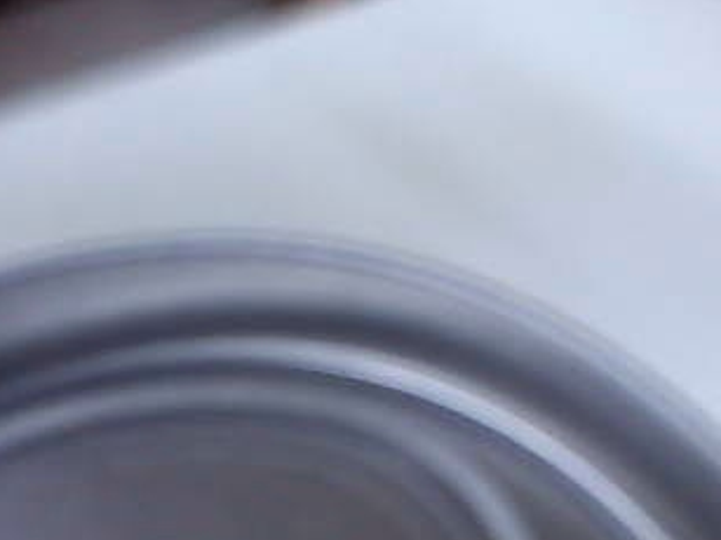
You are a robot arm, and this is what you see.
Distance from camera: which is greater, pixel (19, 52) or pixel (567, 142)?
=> Pixel (19, 52)
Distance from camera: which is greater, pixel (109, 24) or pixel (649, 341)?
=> Pixel (109, 24)
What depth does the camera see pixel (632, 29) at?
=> Around 0.48 meters
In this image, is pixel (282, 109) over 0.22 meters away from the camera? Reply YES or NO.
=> YES
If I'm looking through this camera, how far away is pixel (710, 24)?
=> Around 0.48 meters
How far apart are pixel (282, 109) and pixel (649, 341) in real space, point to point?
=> Around 0.19 meters
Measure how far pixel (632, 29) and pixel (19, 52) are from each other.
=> Around 1.78 meters
